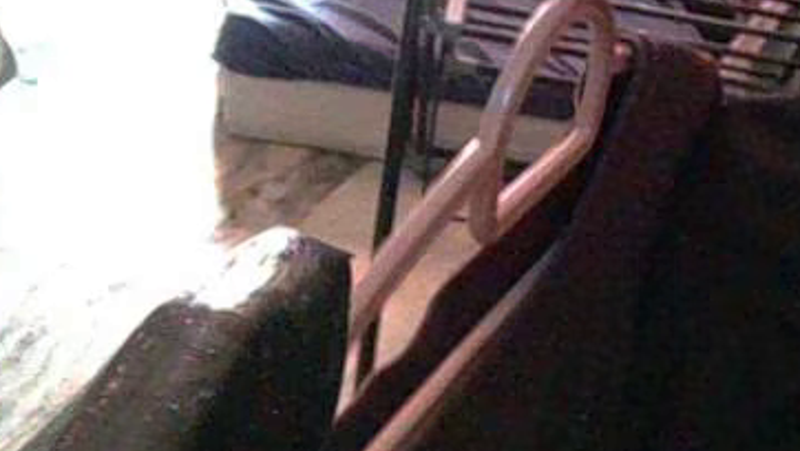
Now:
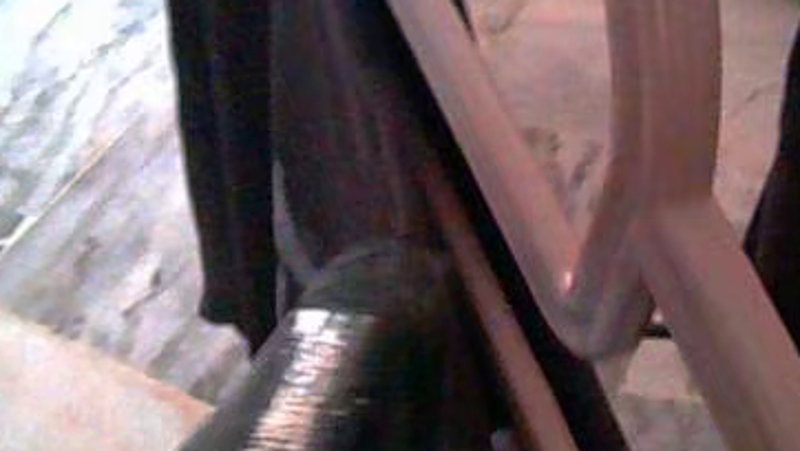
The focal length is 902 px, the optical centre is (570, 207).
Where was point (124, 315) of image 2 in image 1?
out of view
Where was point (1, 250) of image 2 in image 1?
out of view
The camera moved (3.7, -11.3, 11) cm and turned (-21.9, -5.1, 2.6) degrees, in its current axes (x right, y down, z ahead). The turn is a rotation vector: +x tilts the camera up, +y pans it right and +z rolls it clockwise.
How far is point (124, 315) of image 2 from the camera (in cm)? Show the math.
In image 1: out of view, so can't triangulate
Depth ~ 85.7 cm
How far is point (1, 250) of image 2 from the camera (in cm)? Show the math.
In image 1: out of view, so can't triangulate
Depth ~ 88.0 cm
